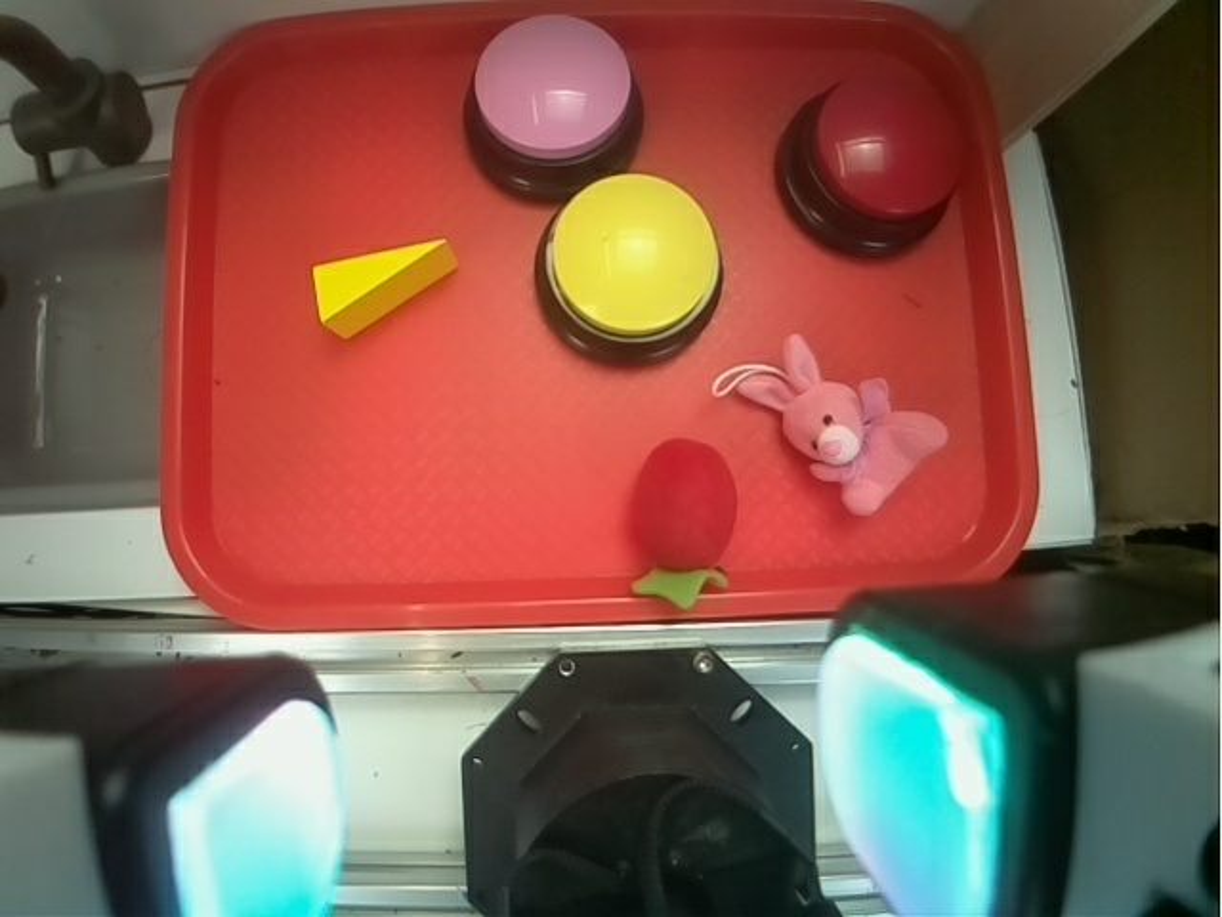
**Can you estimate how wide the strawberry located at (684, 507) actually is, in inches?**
Probably around 1.7in.

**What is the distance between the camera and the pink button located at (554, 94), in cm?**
I'd estimate 27.0cm.

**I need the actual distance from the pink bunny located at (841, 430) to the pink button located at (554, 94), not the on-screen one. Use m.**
They're about 0.191m apart.

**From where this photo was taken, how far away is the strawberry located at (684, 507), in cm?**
Estimated at 25.7cm.

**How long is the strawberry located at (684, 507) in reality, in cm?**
My estimate is 7.2cm.

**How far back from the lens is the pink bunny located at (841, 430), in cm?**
About 26.2cm.

